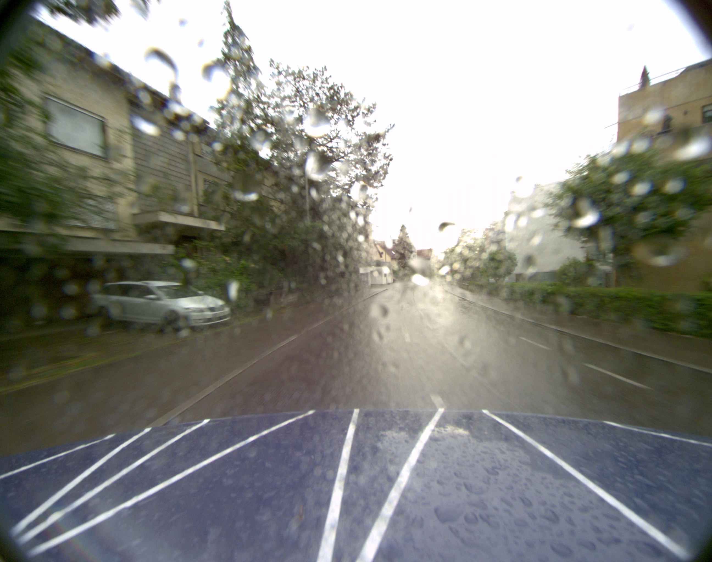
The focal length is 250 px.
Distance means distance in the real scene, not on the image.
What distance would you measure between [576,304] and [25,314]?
724 inches

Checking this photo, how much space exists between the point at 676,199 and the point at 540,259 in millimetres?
20282

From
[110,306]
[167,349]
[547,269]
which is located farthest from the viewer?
[547,269]

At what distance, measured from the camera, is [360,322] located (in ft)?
32.2

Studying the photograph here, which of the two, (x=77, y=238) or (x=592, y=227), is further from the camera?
(x=77, y=238)

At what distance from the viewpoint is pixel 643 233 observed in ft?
23.3

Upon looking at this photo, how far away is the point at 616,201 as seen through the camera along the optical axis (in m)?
7.14

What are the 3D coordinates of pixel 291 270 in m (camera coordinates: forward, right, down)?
(14.95, -3.94, -0.80)

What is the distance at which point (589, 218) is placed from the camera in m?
8.21

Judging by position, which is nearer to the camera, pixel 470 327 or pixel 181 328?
pixel 181 328

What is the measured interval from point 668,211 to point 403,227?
6999cm

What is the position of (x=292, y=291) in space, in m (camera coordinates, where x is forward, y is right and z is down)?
(13.10, -3.39, 0.43)

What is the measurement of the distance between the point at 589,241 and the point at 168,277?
1518 centimetres

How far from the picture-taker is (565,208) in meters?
7.73

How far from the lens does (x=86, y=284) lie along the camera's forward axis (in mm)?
9389

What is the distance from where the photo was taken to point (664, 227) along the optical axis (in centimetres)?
702

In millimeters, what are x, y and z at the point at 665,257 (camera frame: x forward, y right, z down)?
(9296, 11446, -969)

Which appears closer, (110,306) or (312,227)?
(110,306)

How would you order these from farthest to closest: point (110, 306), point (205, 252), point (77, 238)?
1. point (205, 252)
2. point (77, 238)
3. point (110, 306)

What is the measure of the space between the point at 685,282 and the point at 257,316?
16369mm

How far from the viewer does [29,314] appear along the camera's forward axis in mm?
8103

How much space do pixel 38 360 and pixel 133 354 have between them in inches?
69.2

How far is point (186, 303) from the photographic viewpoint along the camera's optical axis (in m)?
7.90
